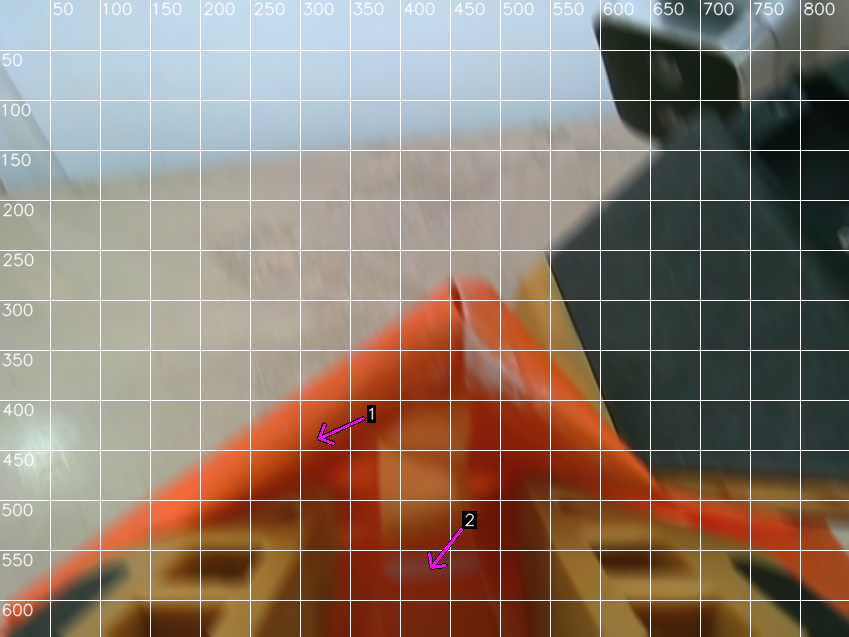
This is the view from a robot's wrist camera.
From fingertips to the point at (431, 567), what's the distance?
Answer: approx. 1.4 centimetres
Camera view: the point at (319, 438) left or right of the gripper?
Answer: left
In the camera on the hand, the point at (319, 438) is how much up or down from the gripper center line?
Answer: up by 2.0 centimetres
